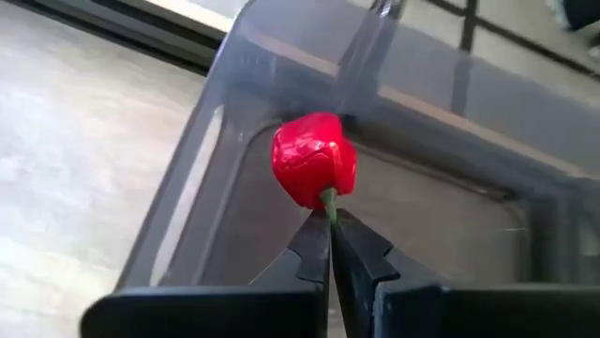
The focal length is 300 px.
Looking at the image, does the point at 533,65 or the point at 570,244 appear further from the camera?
the point at 533,65

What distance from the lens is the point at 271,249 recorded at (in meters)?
0.152

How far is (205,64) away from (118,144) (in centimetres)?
6.0

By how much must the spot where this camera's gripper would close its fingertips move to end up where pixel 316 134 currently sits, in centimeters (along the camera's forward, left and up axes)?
(0.0, 0.7, 3.1)

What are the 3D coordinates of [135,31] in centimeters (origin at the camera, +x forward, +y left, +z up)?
(15.5, 8.7, 7.1)

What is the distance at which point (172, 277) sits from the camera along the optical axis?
13.8 cm

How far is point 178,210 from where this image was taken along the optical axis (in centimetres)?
14.7

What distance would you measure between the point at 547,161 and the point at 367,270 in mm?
192

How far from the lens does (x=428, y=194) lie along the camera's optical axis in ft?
0.599

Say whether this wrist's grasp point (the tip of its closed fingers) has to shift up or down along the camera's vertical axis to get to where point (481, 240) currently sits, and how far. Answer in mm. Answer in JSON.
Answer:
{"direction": "down", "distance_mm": 25}

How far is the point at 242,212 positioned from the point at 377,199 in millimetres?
76

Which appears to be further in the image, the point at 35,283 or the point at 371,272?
the point at 35,283

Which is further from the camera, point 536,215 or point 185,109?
point 536,215

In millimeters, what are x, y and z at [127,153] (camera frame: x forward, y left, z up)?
(149, 87, 8)

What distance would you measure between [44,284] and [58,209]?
0.031 metres

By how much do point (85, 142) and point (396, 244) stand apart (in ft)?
0.550

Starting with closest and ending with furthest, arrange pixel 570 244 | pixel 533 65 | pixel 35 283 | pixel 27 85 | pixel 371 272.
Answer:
pixel 371 272 → pixel 35 283 → pixel 27 85 → pixel 570 244 → pixel 533 65

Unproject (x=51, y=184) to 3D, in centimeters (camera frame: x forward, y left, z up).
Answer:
(13.7, 11.6, -0.7)

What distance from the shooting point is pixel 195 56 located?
0.159 metres

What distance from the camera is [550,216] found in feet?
0.626

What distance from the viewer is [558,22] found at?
169.9cm

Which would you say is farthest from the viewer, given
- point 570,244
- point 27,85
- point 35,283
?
point 570,244

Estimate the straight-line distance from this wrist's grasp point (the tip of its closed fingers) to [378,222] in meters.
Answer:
0.069

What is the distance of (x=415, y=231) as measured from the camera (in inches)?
6.85

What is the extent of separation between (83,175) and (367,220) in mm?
143

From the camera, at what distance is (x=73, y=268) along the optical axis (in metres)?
0.130

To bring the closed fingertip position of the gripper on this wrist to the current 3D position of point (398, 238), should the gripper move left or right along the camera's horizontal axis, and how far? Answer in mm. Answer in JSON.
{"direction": "right", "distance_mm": 42}
